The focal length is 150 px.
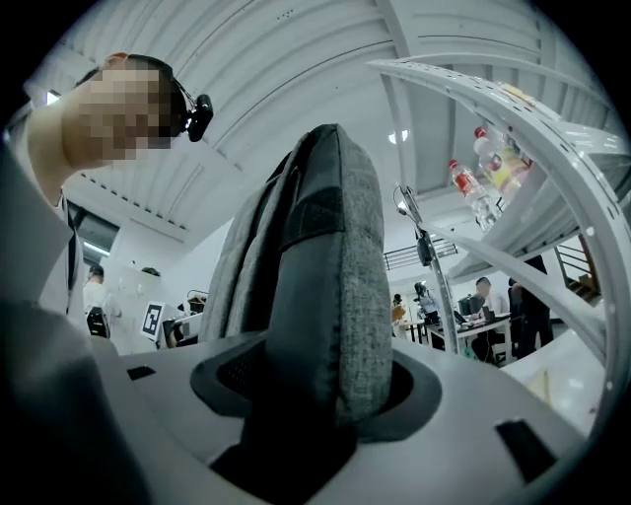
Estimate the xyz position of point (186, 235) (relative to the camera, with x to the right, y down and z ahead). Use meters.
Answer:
(-2.340, -0.323, 2.162)

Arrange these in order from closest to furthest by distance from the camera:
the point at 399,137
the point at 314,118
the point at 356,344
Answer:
1. the point at 356,344
2. the point at 399,137
3. the point at 314,118

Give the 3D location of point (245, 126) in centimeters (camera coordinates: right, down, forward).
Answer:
(-64.5, -112.9, 101.5)

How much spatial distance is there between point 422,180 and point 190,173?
2137 millimetres

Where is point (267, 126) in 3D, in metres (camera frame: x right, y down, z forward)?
(-0.440, -1.122, 1.051)

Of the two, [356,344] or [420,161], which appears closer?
[356,344]

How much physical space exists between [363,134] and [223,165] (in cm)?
144.5

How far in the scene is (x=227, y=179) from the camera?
1430 mm

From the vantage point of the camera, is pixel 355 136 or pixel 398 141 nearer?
pixel 398 141

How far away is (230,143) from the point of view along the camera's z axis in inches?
44.13

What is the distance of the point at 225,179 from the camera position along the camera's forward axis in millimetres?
1424

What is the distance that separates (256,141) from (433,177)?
144.2 centimetres

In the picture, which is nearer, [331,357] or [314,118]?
[331,357]

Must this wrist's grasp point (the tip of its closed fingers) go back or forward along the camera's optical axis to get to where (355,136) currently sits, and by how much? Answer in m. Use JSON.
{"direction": "forward", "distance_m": 1.069}

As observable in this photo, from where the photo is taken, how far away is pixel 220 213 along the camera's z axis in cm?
183.3

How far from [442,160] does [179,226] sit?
125.86 inches

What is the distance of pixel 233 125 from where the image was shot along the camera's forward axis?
98.3cm

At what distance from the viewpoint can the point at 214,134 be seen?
1008 mm

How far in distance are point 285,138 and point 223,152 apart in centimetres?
65.3

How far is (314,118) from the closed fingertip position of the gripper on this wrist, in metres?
1.522

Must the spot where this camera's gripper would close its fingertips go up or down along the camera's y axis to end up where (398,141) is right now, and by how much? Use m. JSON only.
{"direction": "up", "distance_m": 0.473}

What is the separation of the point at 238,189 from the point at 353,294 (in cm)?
193.1

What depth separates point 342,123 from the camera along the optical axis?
1.070 meters

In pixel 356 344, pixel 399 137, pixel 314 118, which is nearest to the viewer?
pixel 356 344

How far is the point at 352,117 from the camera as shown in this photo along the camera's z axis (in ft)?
3.349

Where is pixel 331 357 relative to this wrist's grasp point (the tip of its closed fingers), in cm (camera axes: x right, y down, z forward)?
(1.3, -0.8, -5.0)

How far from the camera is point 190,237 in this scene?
223.1 centimetres
